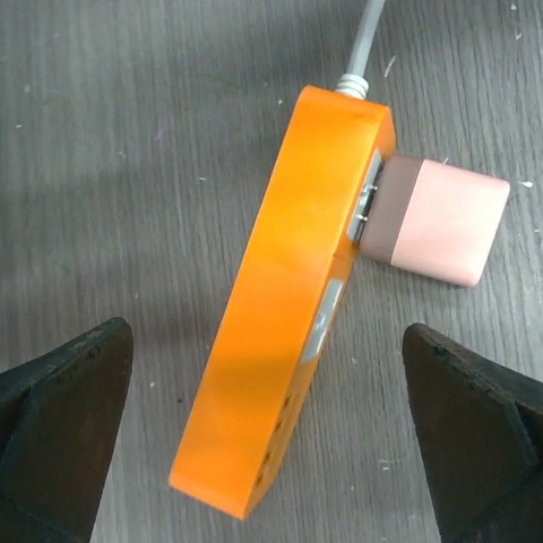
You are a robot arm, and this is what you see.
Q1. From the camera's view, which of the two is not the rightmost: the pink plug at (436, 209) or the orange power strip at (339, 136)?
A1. The orange power strip

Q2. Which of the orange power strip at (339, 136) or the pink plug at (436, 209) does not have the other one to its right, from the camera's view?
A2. The pink plug

